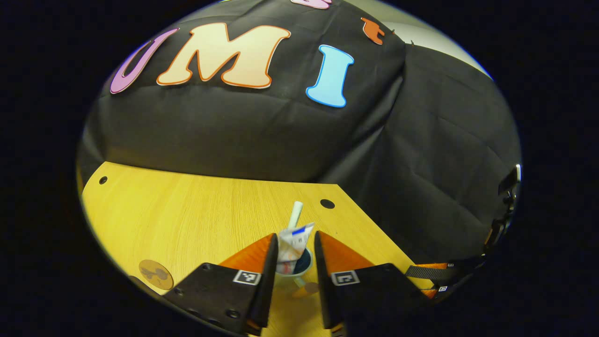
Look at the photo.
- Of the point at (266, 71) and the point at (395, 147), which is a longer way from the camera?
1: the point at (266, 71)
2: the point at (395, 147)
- 2
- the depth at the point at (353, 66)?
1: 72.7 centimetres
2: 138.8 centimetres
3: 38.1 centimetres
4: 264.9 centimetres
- 3
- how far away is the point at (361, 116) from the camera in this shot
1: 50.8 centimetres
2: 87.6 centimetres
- 1
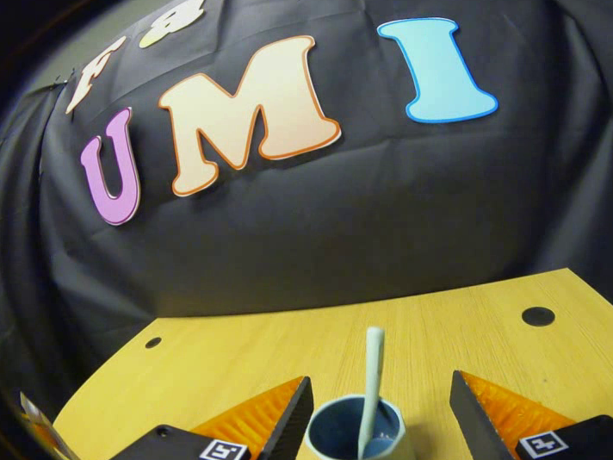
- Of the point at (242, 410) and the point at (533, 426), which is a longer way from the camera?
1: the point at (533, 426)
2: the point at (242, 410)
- 2
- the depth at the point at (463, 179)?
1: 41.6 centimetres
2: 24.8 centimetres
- 1
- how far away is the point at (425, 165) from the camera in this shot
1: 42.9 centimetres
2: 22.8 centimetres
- 1
